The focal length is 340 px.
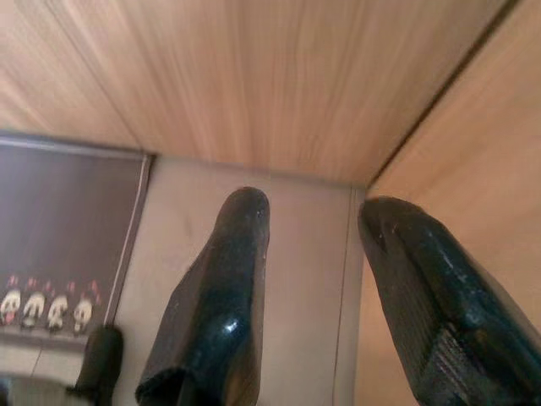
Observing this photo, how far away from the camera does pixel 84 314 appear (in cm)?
72.2

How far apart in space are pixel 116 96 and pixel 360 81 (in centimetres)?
42.3

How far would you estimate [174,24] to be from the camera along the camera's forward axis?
43.6 centimetres

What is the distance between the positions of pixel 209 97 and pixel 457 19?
1.201ft

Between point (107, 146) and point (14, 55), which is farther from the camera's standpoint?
point (107, 146)

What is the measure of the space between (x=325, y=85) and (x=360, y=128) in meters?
0.121

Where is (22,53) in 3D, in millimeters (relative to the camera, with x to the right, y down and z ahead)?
(-391, -229, 537)

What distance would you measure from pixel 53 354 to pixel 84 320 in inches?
3.21

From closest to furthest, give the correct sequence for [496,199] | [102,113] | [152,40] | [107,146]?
1. [496,199]
2. [152,40]
3. [102,113]
4. [107,146]

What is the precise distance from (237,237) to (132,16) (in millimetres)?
468

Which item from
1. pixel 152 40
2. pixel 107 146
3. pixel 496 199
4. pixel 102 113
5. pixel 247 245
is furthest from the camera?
pixel 107 146

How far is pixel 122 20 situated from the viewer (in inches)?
17.38

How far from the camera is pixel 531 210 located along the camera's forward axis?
261 mm

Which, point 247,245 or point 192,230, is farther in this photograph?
point 192,230

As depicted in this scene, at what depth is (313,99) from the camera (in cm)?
52.9

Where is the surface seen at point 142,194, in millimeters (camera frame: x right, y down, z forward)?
(-307, -10, 816)

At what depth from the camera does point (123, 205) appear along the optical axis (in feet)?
2.650

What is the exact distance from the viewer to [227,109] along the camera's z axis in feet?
1.940

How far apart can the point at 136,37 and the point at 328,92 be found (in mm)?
281

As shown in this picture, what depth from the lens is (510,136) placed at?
301mm

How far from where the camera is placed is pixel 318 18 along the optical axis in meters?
0.393

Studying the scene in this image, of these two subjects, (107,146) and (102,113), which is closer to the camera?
(102,113)

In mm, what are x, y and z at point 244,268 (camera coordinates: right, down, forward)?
(-5, 13, 64)
